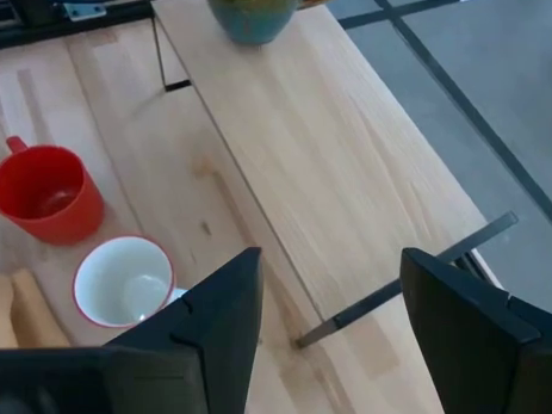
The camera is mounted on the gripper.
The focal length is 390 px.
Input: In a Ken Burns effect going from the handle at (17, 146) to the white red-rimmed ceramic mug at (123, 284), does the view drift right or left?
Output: Right
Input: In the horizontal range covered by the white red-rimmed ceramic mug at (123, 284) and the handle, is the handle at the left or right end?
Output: Left
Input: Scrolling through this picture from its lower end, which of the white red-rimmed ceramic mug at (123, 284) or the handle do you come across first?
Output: The white red-rimmed ceramic mug
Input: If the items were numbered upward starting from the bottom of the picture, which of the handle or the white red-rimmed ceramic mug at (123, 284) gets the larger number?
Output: The handle
